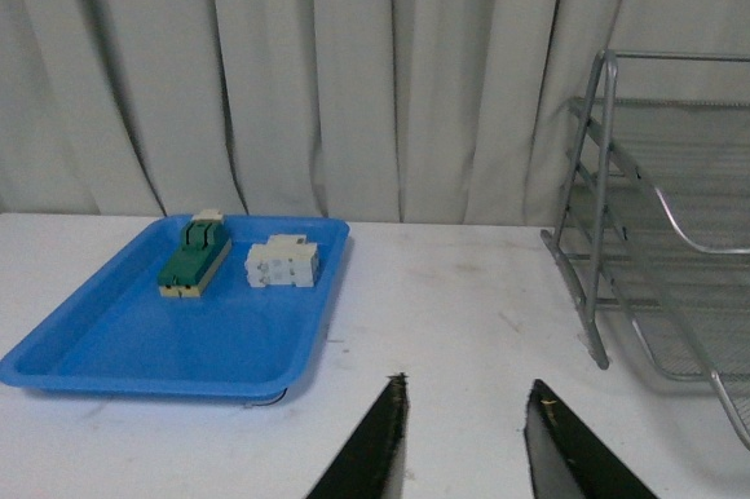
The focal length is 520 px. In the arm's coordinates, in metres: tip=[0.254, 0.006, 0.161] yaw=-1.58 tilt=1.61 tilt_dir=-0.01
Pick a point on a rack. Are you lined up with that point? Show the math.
Rack: pixel (731, 251)
Going straight down, the gripper lands: below the image
Offset right in the image ≈ 0.223 m
Offset up in the image ≈ 0.253 m
Image right, in the arm's axes = (cos(yaw), sin(yaw)) = (cos(-1.58), sin(-1.58)) = (-0.009, -1.000)
Image up, in the arm's axes = (-sin(yaw), cos(yaw)) = (1.000, -0.009)
Move = offset right × image right + offset up × image up = 0.223 × (-0.009, -1.000) + 0.253 × (1.000, -0.009) = (0.251, -0.225) m
Goal = tip + move = (0.254, 0.006) + (0.251, -0.225) = (0.505, -0.219) m
Length of the move = √(0.251² + (-0.225)²) = 0.337 m
Lined up (within 0.02 m)? 0.337 ≥ 0.02, so no
